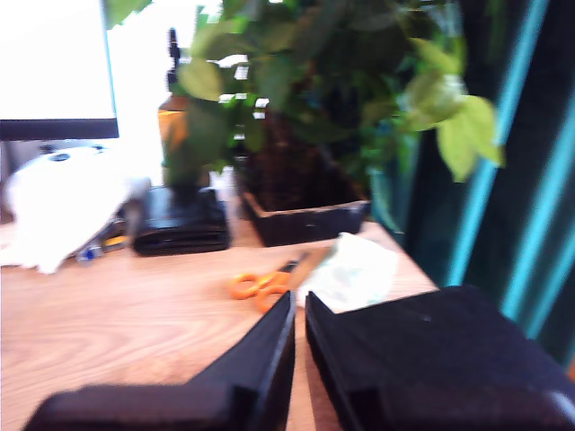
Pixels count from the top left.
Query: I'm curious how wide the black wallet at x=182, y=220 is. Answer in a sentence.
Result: It measures about 88 mm.
